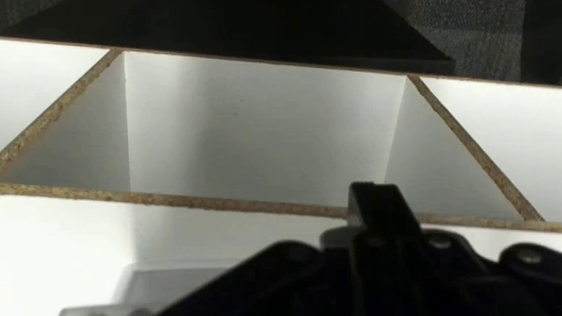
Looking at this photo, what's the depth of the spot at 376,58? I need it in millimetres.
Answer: 566 millimetres
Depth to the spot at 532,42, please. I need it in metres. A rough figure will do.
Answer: 0.99 metres
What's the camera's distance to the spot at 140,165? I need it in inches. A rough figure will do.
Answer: 23 inches
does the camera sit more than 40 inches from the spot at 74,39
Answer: no
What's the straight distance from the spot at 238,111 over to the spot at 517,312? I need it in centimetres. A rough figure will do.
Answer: 48 centimetres
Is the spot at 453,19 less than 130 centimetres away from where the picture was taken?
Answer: yes
